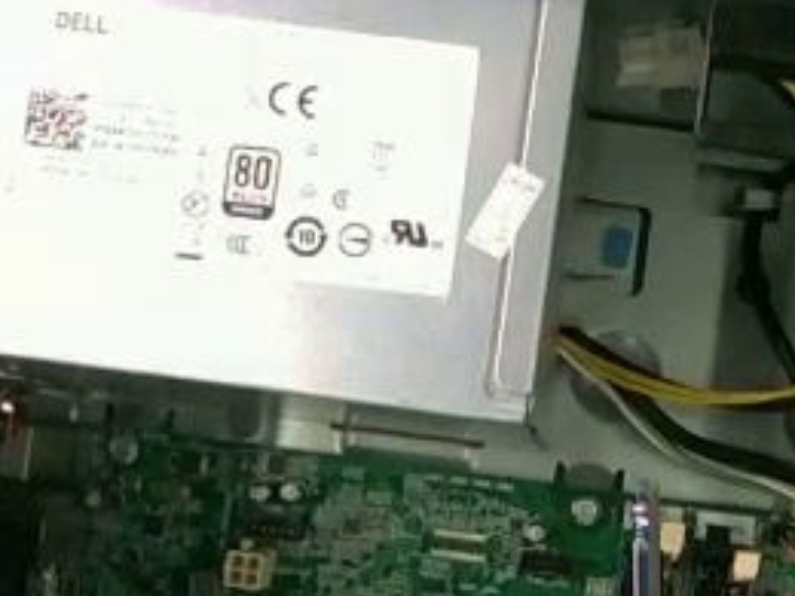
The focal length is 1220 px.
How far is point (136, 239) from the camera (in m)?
0.202
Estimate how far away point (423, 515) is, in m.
0.343
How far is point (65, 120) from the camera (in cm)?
20.2
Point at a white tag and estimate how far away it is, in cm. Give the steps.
Position in the image: (515, 191)
Edges: (484, 248), (527, 171)
Size in pixels = √((527 - 484)² + (248 - 171)²) = 88 px
True size ≈ 1.5 cm
Distance = focal length × true size / size in pixels = 1220 × 1.5 / 88 = 20.8 cm
